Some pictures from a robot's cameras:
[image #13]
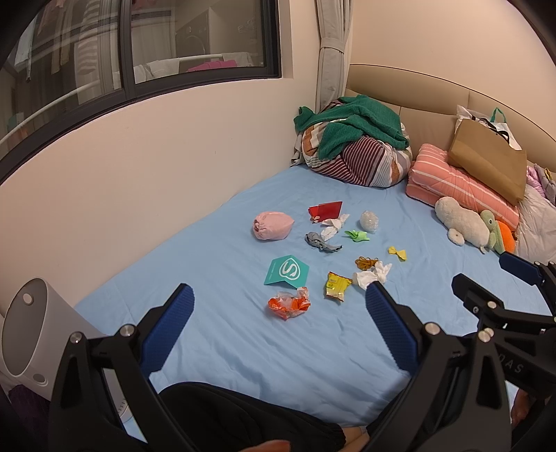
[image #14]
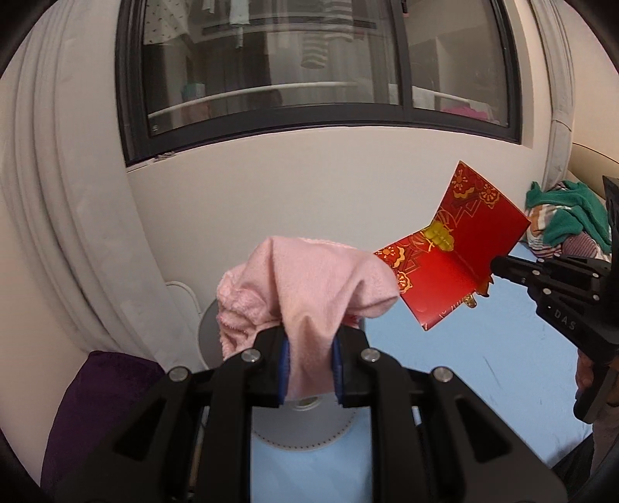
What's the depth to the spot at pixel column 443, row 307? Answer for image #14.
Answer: roughly 17.4 centimeters
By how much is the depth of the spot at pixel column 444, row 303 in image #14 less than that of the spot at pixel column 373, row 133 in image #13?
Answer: 67.2 centimeters
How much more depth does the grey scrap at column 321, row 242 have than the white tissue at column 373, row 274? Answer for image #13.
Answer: roughly 12.2 centimeters
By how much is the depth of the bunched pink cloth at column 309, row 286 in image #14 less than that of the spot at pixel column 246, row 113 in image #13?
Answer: 68.8 centimeters
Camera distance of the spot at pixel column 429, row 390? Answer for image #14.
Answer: roughly 6.1 centimeters
